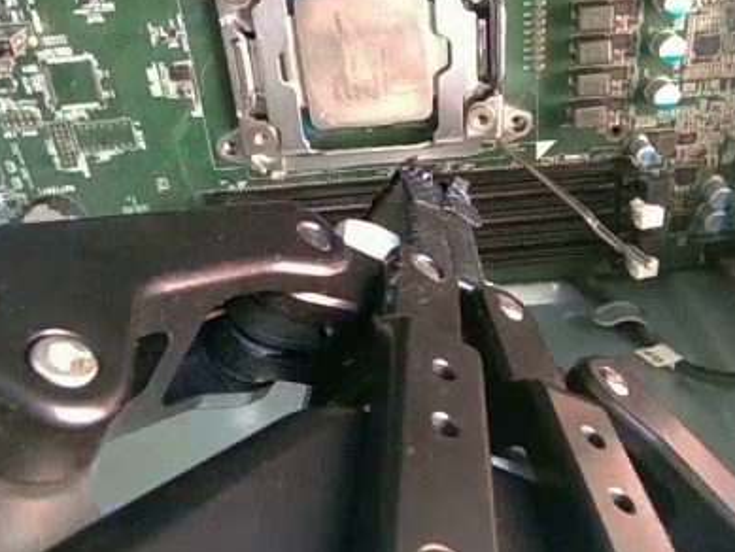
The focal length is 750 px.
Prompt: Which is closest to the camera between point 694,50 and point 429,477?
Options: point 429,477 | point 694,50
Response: point 429,477

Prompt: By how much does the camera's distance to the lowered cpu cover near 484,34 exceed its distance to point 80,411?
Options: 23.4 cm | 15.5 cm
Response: 15.5 cm

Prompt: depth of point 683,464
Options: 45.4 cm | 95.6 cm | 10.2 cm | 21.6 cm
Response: 10.2 cm

